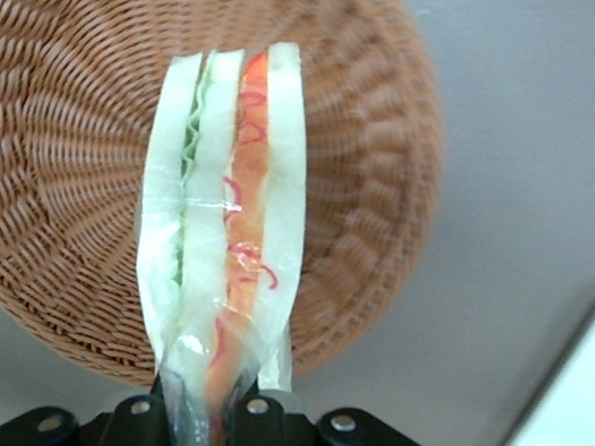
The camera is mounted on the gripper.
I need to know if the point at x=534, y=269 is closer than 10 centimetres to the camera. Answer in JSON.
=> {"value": false}
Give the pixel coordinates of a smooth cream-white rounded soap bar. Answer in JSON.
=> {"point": null}
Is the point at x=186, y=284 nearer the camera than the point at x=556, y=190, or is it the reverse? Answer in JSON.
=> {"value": "point at x=186, y=284"}
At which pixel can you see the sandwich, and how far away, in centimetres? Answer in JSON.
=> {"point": [218, 242], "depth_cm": 13.8}
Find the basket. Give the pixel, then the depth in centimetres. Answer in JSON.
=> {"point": [65, 143], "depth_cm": 31.6}
